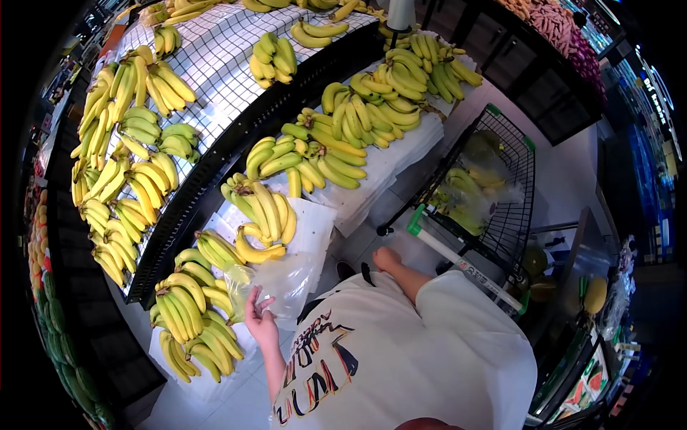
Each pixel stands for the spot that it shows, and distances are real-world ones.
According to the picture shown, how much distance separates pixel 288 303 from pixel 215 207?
0.483 m

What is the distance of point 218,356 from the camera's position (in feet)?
1.991

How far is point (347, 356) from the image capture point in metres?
0.245

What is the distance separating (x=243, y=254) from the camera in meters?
0.687

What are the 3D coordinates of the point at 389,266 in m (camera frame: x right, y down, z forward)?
(0.102, 0.153, 0.665)

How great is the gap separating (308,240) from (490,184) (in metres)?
0.998

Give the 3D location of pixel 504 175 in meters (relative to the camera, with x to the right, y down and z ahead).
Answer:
(0.820, -0.231, 1.011)

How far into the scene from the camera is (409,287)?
58.1 cm

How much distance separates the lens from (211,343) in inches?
24.52

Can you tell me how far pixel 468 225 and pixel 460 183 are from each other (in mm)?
218

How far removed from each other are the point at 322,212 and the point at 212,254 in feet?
1.452

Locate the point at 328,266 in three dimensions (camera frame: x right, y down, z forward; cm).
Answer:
(-19.2, 33.7, 147.7)

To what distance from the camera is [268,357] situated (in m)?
0.380

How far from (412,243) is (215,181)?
1.264m

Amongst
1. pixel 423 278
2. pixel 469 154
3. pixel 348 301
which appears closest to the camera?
pixel 348 301

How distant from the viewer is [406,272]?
63.0cm

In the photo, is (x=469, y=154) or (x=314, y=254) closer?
(x=314, y=254)

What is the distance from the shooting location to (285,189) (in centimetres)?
77.4

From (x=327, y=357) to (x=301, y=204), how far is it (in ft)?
1.523

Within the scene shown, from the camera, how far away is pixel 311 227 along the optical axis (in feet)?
2.095

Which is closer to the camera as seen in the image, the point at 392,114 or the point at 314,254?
the point at 314,254

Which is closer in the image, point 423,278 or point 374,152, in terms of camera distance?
point 423,278

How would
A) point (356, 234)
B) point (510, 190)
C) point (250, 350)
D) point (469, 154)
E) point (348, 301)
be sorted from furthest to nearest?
point (356, 234)
point (469, 154)
point (510, 190)
point (250, 350)
point (348, 301)
